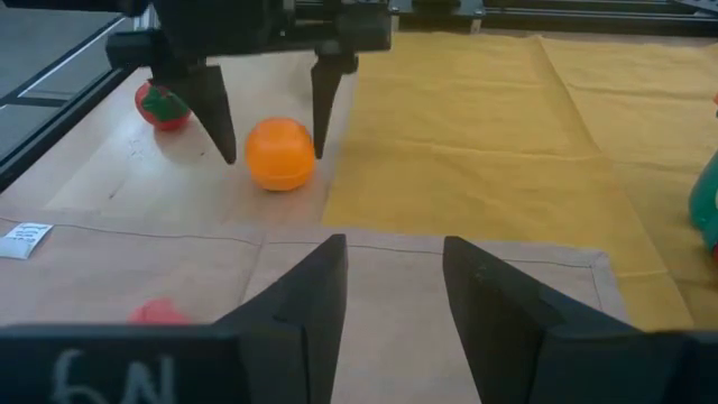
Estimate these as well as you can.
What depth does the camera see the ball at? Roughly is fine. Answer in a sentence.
The ball is at a depth of 0.26 meters.
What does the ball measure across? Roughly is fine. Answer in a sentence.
Side to side, the width of the ball is about 0.05 meters.
